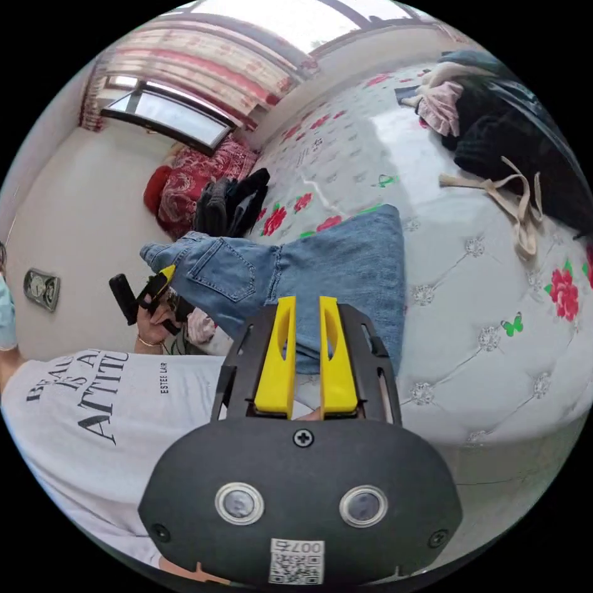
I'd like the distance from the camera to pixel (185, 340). 1.391 m.
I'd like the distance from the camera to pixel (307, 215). 0.553 m.
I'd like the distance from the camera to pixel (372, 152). 0.416 m.
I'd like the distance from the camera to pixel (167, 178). 1.130 m.
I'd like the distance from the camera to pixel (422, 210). 0.271 m.
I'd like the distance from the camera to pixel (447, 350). 0.188 m.
